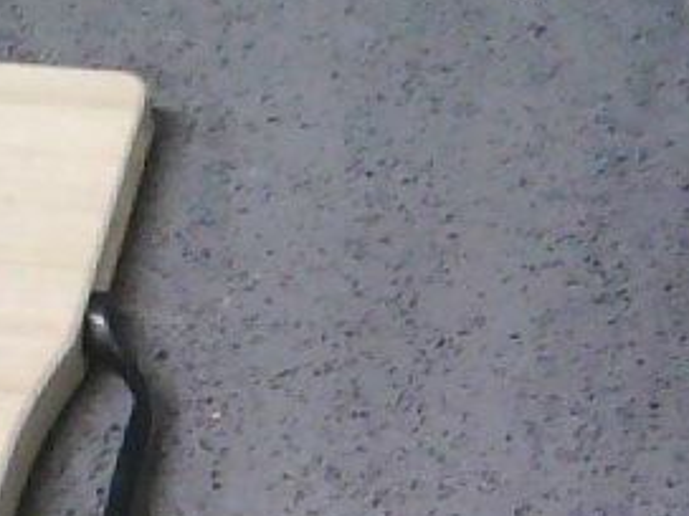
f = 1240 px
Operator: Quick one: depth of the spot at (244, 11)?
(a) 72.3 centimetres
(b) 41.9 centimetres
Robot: b
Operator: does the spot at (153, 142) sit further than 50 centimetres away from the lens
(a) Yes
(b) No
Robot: b
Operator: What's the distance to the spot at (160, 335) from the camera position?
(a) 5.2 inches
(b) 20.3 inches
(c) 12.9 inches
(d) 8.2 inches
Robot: c
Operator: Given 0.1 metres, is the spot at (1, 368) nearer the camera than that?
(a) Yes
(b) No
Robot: b
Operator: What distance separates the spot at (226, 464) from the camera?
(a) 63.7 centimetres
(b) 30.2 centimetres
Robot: b
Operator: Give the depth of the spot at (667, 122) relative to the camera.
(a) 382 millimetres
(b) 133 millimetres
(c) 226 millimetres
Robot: a
